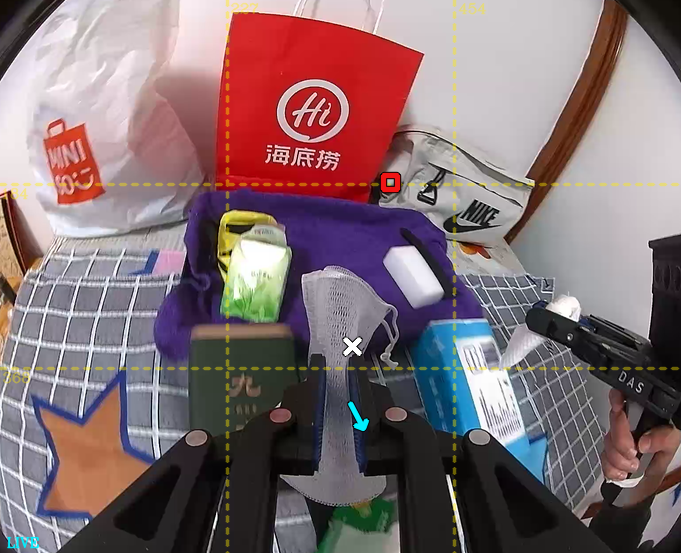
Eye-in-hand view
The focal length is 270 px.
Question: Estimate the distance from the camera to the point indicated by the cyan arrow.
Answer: 7.1 cm

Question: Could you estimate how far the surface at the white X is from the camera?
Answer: 11.6 cm

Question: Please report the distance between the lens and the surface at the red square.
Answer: 40.6 cm

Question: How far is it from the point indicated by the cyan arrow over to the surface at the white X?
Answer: 4.7 cm

